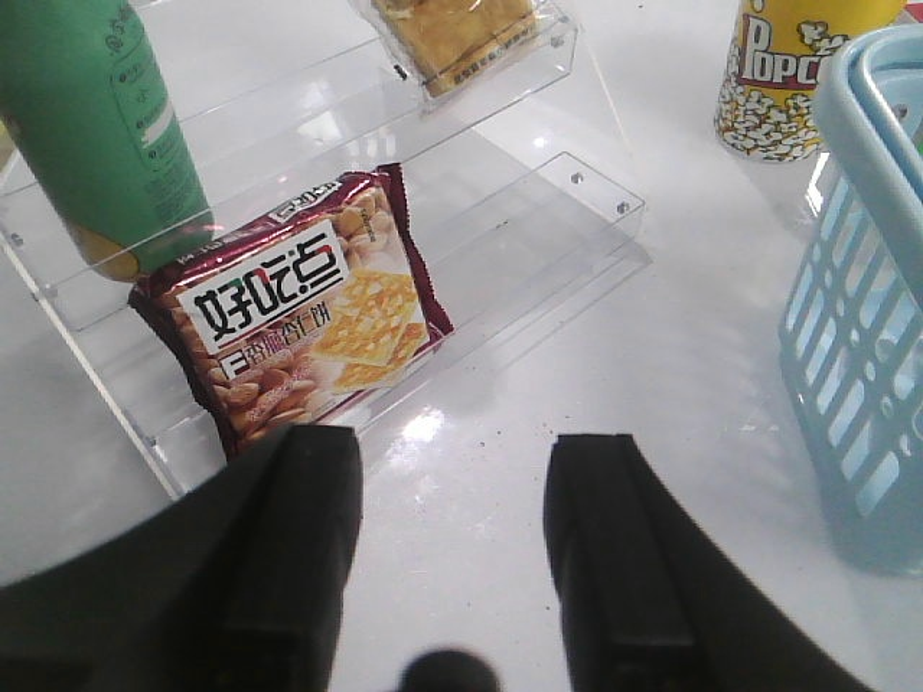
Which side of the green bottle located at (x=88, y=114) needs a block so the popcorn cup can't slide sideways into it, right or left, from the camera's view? Right.
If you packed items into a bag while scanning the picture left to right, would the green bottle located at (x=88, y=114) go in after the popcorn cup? No.
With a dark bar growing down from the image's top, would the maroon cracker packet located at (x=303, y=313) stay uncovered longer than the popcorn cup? Yes.
